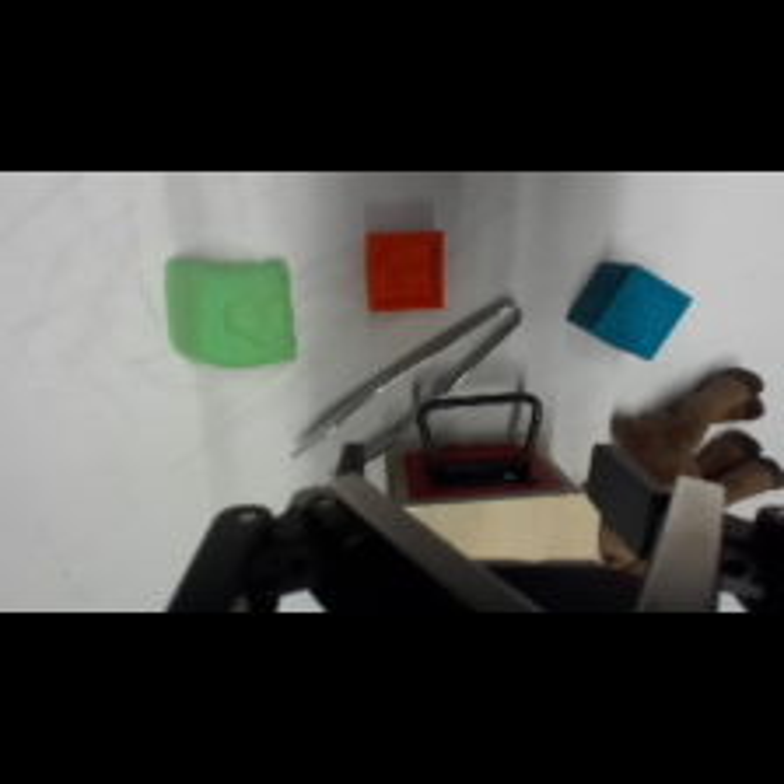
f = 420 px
Prompt: I need the red block at x=404, y=271 at the blue cube at x=628, y=309. Do I move it left or right in the picture?
Response: right

Prompt: To reach the red block at x=404, y=271, does the triangle need to go left or right, judging by the image?
Response: right

Prompt: Does the triangle have a width above 4.2 centimeters? Write 1 for yes and 0 for no.
Response: 1

Prompt: is a 20 centimeters opening between the fingers too small for the blue cube at x=628, y=309? Write 1 for yes and 0 for no.
Response: 0

